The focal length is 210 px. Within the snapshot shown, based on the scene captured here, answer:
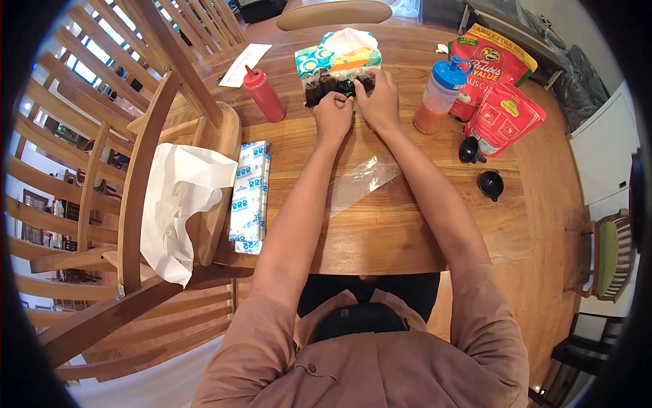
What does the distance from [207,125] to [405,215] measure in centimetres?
45.3

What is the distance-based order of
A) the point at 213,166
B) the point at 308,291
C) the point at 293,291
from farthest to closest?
the point at 308,291
the point at 213,166
the point at 293,291

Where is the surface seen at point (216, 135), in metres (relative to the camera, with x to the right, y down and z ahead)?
(-0.255, -0.154, 0.418)

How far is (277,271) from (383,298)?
33.9cm

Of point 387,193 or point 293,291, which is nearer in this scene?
point 293,291

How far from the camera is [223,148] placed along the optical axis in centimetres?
41.0

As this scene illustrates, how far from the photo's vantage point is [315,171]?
339mm

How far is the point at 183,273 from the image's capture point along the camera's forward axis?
0.853 ft

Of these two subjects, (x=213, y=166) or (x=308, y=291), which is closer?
(x=213, y=166)

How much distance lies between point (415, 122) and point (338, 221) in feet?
0.882

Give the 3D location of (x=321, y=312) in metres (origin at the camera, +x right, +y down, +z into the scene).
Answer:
(-0.014, 0.292, 0.500)

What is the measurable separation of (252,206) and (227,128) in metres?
0.199

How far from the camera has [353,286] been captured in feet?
1.870

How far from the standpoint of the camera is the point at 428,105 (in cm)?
33.6

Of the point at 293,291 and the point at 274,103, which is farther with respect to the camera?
the point at 274,103

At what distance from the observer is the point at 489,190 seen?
352 mm

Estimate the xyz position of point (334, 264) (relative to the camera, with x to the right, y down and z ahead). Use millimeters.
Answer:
(15, 117, 378)

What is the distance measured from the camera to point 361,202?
1.303ft

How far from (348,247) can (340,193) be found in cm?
10.5

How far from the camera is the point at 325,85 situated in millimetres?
424

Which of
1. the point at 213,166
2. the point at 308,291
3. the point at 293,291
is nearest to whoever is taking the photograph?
the point at 293,291

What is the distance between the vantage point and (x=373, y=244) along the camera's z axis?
0.376 meters

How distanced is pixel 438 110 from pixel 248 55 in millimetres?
621
